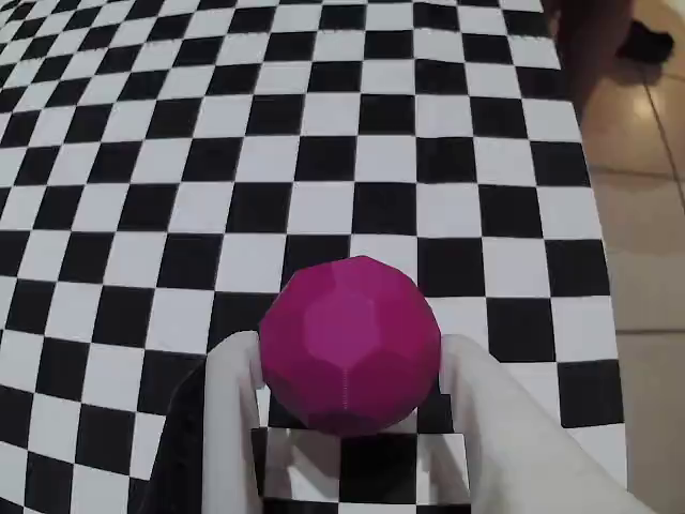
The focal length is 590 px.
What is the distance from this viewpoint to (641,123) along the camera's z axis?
4.360 ft

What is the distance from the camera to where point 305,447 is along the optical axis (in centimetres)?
14.8

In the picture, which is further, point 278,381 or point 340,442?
point 340,442

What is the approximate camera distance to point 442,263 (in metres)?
0.18

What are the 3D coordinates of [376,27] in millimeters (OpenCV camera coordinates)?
(-4, -94, 230)

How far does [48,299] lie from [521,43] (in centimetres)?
20.9

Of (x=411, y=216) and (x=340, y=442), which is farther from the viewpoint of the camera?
(x=411, y=216)

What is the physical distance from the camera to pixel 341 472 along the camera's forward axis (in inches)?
5.71

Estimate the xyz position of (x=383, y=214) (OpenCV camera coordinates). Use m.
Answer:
(0.000, -0.012, 0.185)

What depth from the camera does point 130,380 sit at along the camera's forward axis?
0.508ft

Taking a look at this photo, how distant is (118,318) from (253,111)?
90mm

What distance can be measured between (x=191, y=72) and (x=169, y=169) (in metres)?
0.05

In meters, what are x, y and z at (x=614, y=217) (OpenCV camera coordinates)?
(0.493, -0.076, 1.174)

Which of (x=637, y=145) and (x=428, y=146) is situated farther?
(x=637, y=145)

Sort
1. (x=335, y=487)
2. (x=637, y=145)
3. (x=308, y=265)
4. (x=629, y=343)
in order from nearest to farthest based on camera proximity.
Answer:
(x=335, y=487) < (x=308, y=265) < (x=629, y=343) < (x=637, y=145)

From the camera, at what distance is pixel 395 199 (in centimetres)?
18.8

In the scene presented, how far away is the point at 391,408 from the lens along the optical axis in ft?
0.35

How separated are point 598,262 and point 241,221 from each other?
4.53 inches

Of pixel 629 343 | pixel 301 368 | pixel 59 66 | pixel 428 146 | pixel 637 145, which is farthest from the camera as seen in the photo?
pixel 637 145

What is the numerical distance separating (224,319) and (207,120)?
8.0cm

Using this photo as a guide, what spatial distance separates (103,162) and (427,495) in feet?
0.53

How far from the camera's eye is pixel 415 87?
0.21 m

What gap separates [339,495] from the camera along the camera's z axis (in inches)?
5.58
